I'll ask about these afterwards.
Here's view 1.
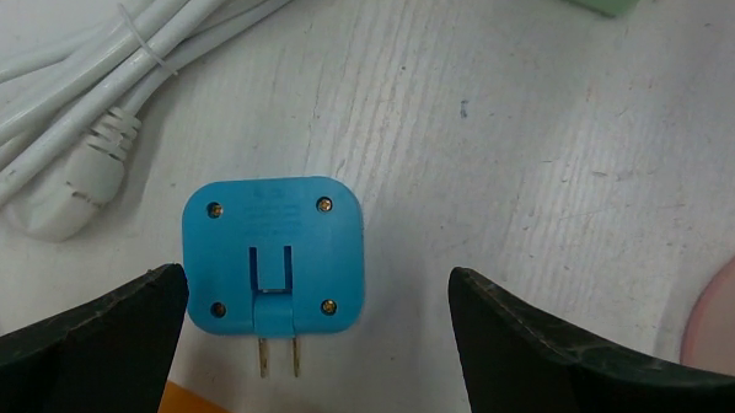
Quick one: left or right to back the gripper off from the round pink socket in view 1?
Left
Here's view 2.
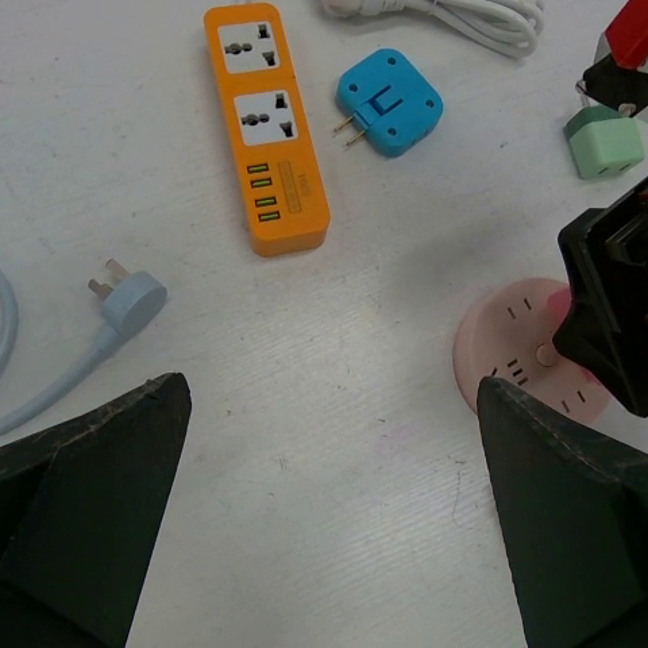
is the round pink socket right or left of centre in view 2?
Right
